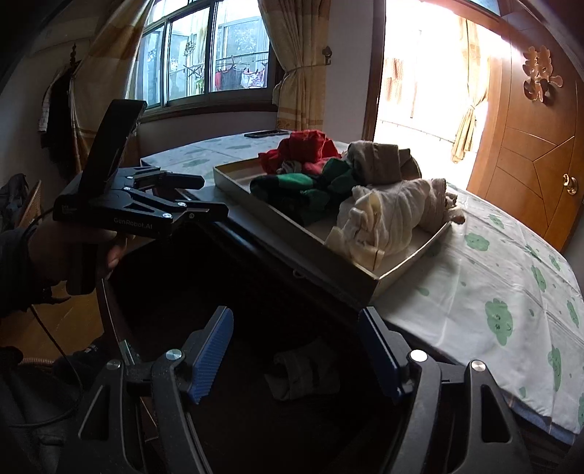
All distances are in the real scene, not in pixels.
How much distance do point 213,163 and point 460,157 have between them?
277.8 cm

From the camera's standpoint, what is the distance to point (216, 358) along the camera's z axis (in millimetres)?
86

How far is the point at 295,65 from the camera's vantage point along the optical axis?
895 mm

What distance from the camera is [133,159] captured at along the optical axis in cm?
152.9

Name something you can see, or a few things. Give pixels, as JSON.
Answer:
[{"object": "curtained window", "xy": [211, 54]}, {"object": "dark open drawer", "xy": [226, 276]}]

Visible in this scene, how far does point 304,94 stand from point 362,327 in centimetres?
124.0

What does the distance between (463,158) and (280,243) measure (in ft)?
9.384

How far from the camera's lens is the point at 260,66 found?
107.6 centimetres

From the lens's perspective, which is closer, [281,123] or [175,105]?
[281,123]

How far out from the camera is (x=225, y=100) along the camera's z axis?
1245 mm

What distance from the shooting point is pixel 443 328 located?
5.01 inches

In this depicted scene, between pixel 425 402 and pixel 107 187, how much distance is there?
22.8cm

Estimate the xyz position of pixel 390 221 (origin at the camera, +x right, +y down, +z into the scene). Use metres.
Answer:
(0.079, -0.026, 0.175)

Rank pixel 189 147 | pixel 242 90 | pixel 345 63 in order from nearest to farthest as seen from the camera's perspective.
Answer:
pixel 189 147
pixel 345 63
pixel 242 90

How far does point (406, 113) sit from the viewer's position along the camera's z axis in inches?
79.01

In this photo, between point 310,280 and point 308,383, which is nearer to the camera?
point 310,280

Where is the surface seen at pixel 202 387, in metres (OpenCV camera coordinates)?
(-0.034, 0.050, 0.067)

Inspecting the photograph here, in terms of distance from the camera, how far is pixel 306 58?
863 mm
